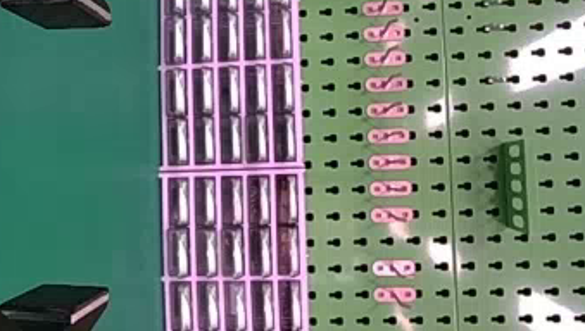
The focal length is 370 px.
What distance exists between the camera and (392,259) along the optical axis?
0.709m

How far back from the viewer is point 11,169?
0.981 feet

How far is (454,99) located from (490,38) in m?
0.135

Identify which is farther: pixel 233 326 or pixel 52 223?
pixel 233 326

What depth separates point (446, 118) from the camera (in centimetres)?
70.7

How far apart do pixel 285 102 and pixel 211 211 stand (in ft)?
0.661

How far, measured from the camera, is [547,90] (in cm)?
69.8

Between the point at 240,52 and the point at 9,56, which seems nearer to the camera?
the point at 9,56

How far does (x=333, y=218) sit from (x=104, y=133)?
45.3 cm

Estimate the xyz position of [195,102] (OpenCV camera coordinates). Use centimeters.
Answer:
(-15.2, -9.9, 58.1)

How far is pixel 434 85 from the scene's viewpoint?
717 millimetres

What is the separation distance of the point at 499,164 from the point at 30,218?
72.2cm

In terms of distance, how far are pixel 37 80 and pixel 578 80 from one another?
0.854 metres

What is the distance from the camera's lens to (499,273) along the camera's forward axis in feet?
2.290

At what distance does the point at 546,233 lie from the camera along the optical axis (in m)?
0.695

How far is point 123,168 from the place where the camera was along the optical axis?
476 millimetres

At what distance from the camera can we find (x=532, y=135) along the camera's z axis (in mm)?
698

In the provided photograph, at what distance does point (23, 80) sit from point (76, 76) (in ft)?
0.247

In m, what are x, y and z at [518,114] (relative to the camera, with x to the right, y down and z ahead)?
(0.425, -0.096, 0.700)

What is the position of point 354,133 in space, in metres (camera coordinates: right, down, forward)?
(0.119, -0.061, 0.716)

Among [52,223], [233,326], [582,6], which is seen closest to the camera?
[52,223]

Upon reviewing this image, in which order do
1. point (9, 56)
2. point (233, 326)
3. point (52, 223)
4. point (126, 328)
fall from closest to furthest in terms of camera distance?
1. point (9, 56)
2. point (52, 223)
3. point (126, 328)
4. point (233, 326)

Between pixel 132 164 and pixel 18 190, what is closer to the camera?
pixel 18 190
